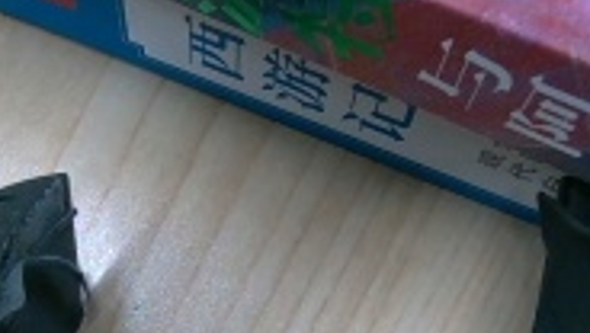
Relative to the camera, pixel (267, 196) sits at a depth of 11.1 cm.
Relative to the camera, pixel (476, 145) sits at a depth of 9.8 cm.
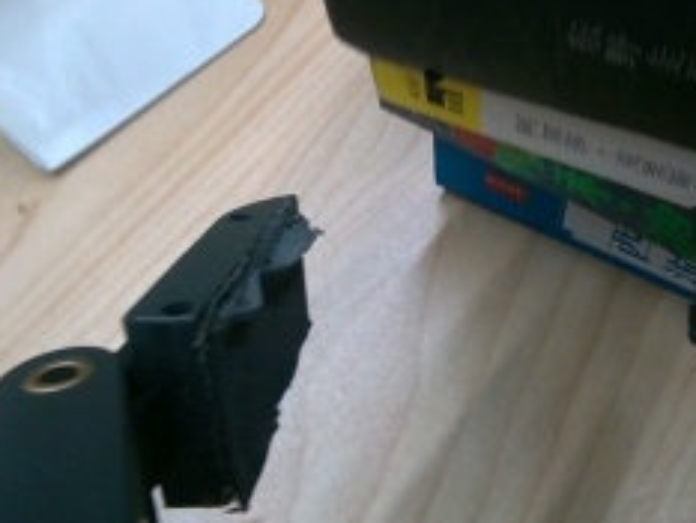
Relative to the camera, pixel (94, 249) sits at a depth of 17.6 cm.
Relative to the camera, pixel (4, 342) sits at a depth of 16.7 cm.
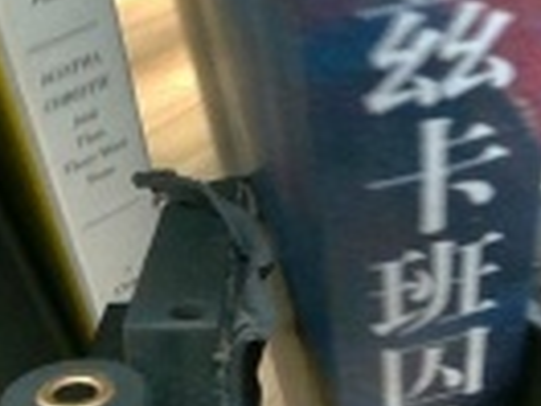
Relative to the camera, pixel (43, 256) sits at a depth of 12.2 cm.
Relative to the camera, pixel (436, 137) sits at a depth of 6.1 cm.
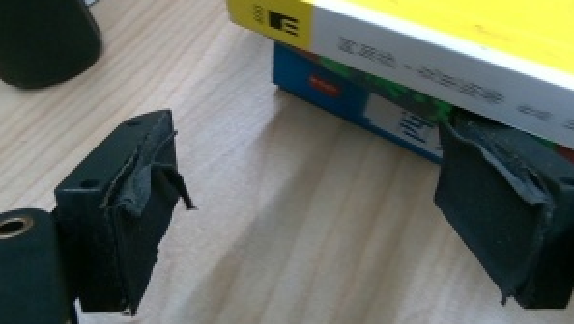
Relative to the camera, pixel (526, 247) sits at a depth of 7.4 cm.
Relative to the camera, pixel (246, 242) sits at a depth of 12.3 cm.
